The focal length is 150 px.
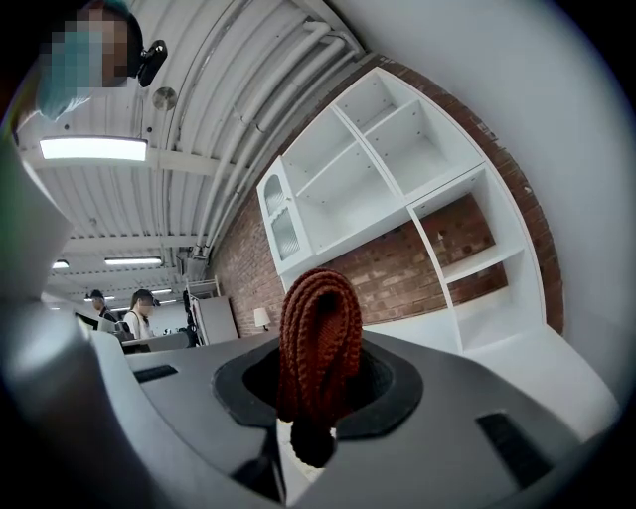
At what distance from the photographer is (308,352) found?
0.205ft

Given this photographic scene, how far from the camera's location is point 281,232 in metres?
0.813

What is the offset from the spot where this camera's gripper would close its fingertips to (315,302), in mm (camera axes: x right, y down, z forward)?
(5, -29, -36)

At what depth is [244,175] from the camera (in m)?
1.552

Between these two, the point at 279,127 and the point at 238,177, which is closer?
the point at 279,127

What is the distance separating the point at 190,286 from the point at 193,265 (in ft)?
3.196

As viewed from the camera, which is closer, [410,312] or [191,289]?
[410,312]

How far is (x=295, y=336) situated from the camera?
64 mm

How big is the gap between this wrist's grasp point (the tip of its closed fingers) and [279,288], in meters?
1.383

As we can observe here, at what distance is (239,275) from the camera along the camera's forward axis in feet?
6.683

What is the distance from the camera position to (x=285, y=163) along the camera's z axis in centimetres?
81.3

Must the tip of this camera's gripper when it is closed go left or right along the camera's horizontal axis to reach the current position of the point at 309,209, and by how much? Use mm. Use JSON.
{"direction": "left", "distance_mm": 43}

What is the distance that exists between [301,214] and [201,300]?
243.7 cm

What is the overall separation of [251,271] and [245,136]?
152.9 cm

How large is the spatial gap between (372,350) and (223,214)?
2.481 metres

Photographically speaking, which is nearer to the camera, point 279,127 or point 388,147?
point 388,147

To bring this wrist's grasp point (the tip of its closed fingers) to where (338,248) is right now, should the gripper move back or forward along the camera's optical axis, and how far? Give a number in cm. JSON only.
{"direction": "forward", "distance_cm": 57.5}

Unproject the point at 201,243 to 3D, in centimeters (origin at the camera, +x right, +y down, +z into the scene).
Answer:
(-218.0, -19.2, 237.1)

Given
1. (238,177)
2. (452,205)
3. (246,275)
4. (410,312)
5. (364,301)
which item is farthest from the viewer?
(246,275)

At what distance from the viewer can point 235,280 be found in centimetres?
218.5

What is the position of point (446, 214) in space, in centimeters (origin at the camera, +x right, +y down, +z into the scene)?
(59.5, -18.3, 56.6)

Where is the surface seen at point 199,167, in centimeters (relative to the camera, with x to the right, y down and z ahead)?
(-139.4, -100.2, 133.6)

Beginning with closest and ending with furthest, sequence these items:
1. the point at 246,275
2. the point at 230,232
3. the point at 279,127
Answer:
1. the point at 279,127
2. the point at 246,275
3. the point at 230,232

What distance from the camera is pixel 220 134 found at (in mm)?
1250

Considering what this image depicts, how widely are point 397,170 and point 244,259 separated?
193.1cm

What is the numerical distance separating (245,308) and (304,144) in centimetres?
212.6

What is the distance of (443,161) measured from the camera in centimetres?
49.7
